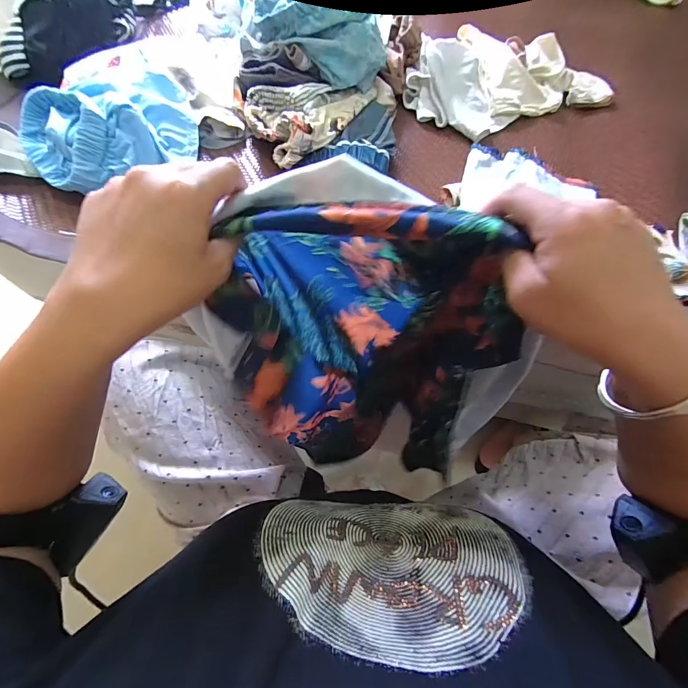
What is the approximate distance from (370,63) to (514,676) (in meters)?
0.714

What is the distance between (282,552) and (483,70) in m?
0.824

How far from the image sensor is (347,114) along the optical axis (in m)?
0.559

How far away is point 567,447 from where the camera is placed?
1.483 feet

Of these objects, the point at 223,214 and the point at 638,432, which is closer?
the point at 223,214

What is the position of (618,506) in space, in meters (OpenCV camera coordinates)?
(0.198, 0.117, 0.255)

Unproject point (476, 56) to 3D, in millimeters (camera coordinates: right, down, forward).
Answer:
(251, -545, 673)

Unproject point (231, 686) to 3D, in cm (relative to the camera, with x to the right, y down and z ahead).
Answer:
(-4.7, 14.3, 14.8)

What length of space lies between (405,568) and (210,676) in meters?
0.118

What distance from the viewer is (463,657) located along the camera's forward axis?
6.80 inches

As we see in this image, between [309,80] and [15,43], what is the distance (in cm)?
49.0

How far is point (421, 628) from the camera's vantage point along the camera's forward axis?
187 millimetres

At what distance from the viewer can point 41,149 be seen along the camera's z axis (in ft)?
1.632

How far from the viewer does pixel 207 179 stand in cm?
19.1

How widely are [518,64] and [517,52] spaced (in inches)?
0.83

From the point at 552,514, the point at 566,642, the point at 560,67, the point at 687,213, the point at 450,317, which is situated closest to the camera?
the point at 566,642

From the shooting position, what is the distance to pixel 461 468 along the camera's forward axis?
823mm

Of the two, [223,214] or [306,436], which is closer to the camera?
[223,214]

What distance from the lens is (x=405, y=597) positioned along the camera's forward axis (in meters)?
0.205

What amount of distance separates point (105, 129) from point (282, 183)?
446 millimetres

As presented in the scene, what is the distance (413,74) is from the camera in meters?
0.632

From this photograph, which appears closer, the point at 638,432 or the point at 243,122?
the point at 638,432

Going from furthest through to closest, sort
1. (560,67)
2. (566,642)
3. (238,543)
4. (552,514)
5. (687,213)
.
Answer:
(560,67), (687,213), (552,514), (238,543), (566,642)
